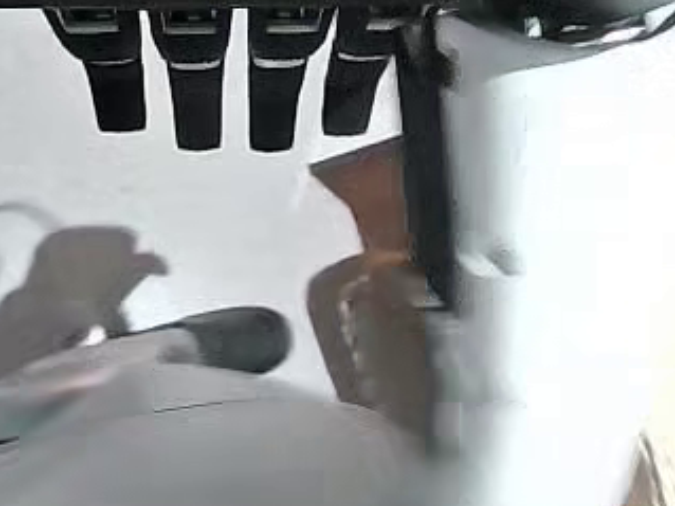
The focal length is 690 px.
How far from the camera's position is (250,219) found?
65.1 centimetres

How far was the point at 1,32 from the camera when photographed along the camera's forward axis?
579 millimetres

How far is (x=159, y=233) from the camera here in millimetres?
616

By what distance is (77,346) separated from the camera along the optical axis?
1.897 feet

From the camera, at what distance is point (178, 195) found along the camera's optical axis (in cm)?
62.6

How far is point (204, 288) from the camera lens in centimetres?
62.6

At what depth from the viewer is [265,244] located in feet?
2.143

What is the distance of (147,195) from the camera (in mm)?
615

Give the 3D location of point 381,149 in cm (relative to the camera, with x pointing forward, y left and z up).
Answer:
(71.1, -4.4, 10.7)

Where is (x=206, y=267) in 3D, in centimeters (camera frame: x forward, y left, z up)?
(62.9, 12.4, -1.4)

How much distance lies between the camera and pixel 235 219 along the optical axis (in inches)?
25.40

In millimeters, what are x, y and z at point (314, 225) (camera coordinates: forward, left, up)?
(675, 25, 27)
